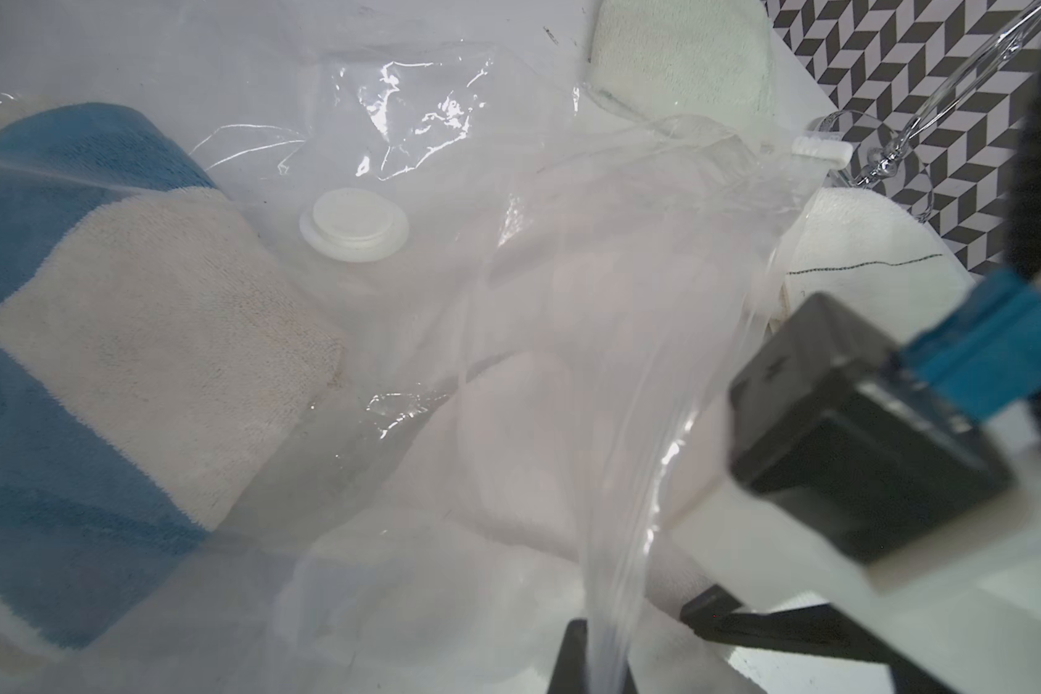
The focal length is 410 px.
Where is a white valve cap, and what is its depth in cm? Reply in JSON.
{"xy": [354, 225], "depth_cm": 22.0}
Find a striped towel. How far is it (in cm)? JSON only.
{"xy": [70, 355], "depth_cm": 13.5}
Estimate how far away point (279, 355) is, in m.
0.172
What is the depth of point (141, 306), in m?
0.149
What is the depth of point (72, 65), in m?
0.222
